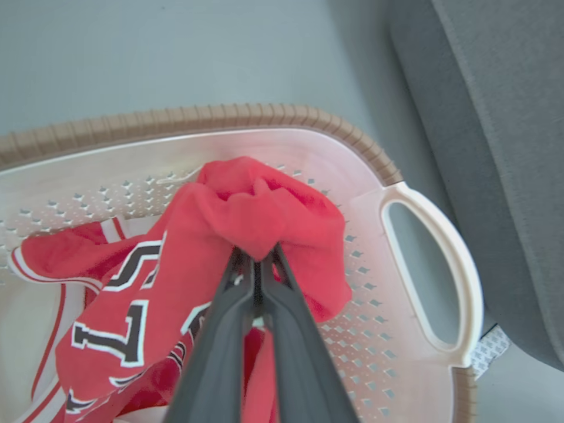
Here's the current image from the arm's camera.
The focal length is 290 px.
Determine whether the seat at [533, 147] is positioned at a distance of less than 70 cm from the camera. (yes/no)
yes
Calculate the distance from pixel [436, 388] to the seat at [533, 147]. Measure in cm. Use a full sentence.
Going straight from pixel [436, 388] to the seat at [533, 147] covers 24.5 cm.
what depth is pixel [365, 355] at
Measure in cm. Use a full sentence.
Pixel [365, 355] sits 21.9 cm from the camera.
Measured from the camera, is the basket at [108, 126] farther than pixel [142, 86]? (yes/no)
no
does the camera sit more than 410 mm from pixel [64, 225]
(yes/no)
no
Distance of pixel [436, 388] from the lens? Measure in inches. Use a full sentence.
The distance between the lens and pixel [436, 388] is 7.0 in.
